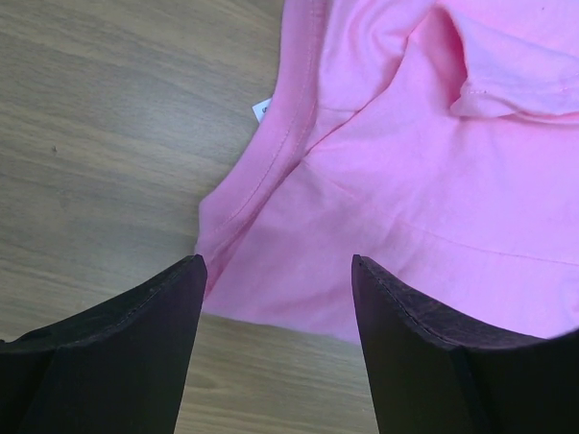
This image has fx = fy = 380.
> How far away from the viewer does pixel (461, 167) sit in centimetres?
21.0 cm.
> I'd like the distance from the camera to pixel (482, 175). Give it in centimetres.
21.3 cm.
> How far into the scene is pixel (215, 1), counting from the camera in centimetres?
18.9 cm.
